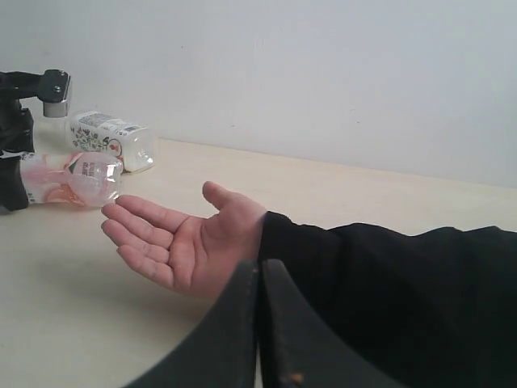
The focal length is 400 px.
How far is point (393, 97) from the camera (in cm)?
63.6
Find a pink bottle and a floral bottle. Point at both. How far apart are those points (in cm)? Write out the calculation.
Pink bottle: pixel (73, 179), depth ~ 45.1 cm
Floral bottle: pixel (114, 137), depth ~ 57.0 cm
Gap across the image ~ 5.8 cm
Depth gap = 57.0 - 45.1 = 11.9 cm
Total distance = sqrt(gap across the image**2 + depth gap**2) = sqrt(5.8**2 + 11.9**2) = 13.2 cm
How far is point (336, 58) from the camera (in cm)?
62.0
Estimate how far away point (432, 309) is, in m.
0.232
